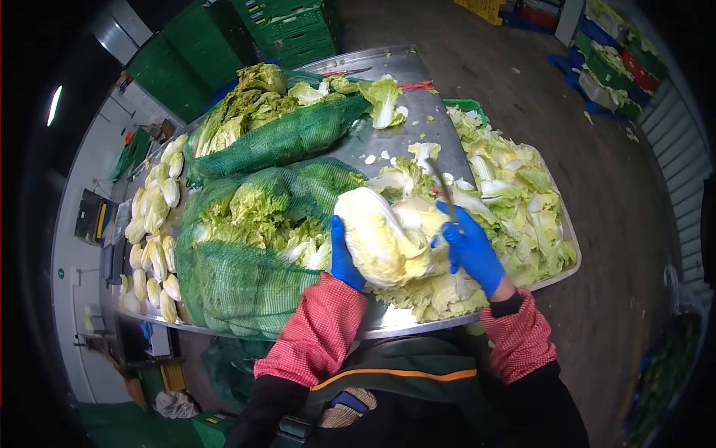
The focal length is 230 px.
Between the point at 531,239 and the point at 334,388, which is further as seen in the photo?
the point at 531,239

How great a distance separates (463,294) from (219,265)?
1.820ft

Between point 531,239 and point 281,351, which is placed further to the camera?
point 531,239

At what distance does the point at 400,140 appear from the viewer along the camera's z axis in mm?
659

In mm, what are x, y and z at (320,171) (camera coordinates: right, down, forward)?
(-127, -150, 532)

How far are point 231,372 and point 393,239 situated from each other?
1531 mm

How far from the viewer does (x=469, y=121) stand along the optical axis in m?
1.109

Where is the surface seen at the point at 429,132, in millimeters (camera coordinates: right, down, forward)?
(178, -312, 648)

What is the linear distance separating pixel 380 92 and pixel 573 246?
2.955 feet

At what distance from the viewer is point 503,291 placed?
28.0 cm

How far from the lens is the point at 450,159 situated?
0.613 m

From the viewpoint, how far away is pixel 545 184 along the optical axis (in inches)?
24.89

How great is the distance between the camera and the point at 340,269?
1.177 ft

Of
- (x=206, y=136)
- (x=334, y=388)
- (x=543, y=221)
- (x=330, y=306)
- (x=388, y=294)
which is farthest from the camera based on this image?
(x=543, y=221)

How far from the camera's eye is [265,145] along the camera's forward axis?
0.587 m

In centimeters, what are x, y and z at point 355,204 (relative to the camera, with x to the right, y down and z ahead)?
(-2.5, -4.3, 33.8)

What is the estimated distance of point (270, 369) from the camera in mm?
289

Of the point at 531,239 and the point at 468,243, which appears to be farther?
the point at 531,239

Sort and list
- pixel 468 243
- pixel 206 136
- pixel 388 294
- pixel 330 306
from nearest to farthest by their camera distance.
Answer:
pixel 468 243 < pixel 330 306 < pixel 388 294 < pixel 206 136

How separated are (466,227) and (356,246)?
0.165 m

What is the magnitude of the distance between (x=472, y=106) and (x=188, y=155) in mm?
1521

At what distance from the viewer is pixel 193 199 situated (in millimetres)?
564

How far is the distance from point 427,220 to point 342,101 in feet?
1.543
